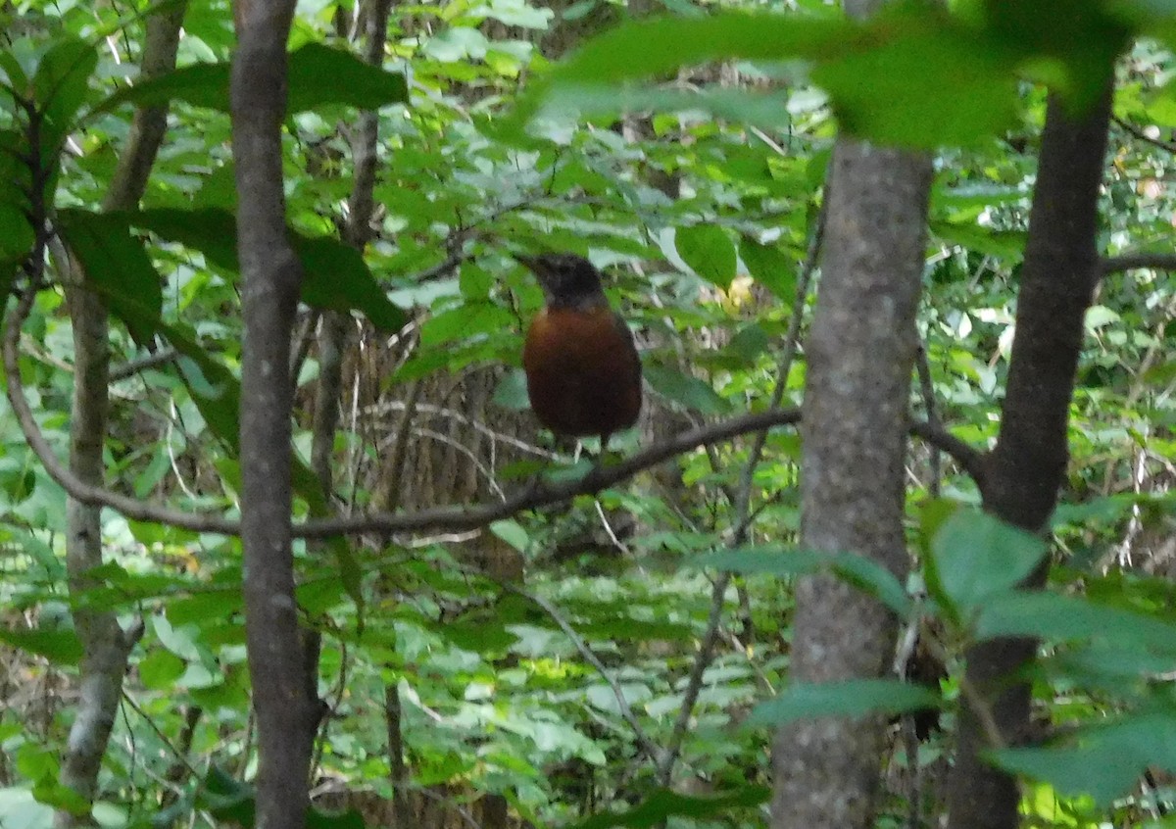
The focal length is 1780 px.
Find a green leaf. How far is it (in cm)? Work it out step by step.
Position in the image: (305, 84)
Edges: (95, 111), (404, 77)
Size in pixels = sqrt((404 - 95)**2 + (111 - 77)**2) = 311 px
True size ~ 20.7 cm
Distance from the camera = focal length * true size / size in pixels = 1780 * 20.7 / 311 = 118.5 cm
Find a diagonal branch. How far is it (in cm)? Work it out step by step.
Position in the image: (419, 517)
Edges: (31, 447), (977, 468)
Size in pixels = sqrt((977 - 31)**2 + (468 - 447)**2) = 946 px
True size ~ 68.8 cm
Distance from the camera = focal length * true size / size in pixels = 1780 * 68.8 / 946 = 129.5 cm
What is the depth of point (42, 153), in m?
1.227
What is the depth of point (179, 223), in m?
1.239
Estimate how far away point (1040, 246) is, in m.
1.091
